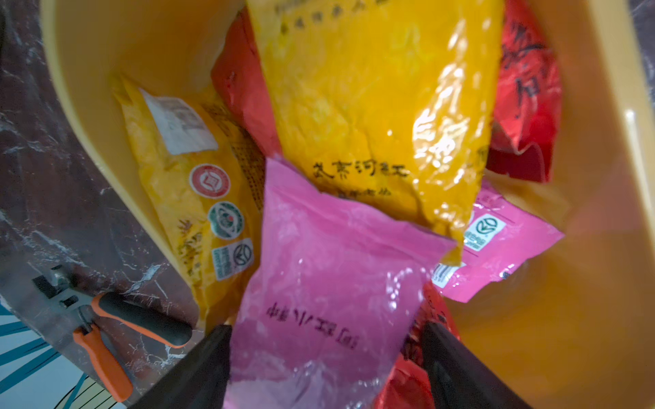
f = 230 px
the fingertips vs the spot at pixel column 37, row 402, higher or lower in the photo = higher
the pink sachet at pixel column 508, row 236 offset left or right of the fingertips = right 76 millimetres
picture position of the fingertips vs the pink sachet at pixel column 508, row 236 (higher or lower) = lower
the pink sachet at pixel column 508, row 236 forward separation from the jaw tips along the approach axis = 17 millimetres
